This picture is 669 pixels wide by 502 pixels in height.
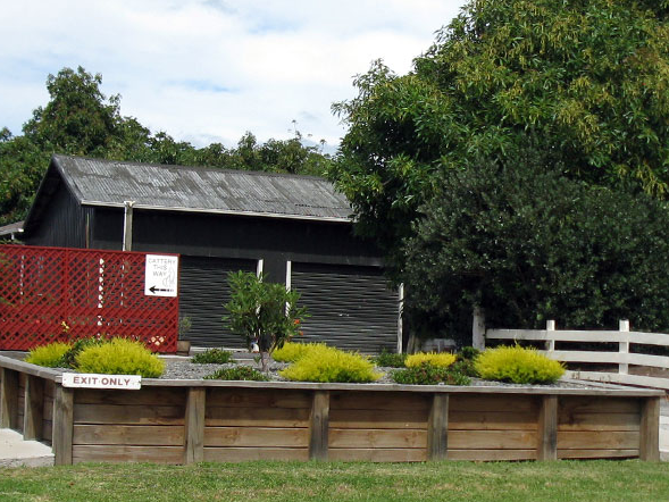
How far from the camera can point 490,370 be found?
11338 mm

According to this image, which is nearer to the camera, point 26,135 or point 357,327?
point 357,327

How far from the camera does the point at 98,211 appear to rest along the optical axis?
27732 mm

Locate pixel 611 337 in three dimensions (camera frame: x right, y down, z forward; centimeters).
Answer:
(379, 119, 1703)

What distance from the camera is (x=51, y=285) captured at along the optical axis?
23.7 m

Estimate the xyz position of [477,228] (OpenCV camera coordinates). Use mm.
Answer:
(2156, -333, 18869)

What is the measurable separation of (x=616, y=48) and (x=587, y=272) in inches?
183

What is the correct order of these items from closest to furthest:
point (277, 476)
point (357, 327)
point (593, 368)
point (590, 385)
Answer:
point (277, 476) → point (590, 385) → point (593, 368) → point (357, 327)

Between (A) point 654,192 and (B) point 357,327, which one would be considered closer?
(A) point 654,192

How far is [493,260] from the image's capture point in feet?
62.0

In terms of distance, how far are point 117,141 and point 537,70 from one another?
30.3 metres

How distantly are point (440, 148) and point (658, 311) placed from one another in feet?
16.1

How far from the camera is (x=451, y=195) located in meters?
19.4

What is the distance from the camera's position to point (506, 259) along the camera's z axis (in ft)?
61.6

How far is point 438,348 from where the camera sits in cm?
2133

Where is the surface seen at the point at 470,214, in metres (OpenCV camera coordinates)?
(2.06, -0.56, 18.95)

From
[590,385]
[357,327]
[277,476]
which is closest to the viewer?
[277,476]

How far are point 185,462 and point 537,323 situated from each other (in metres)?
10.1

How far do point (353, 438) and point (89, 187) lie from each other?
19078 millimetres

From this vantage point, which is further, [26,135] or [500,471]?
[26,135]

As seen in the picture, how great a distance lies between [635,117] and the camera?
20.0 metres

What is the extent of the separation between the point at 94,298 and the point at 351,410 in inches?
571

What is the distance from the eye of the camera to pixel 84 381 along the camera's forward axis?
9.35 m
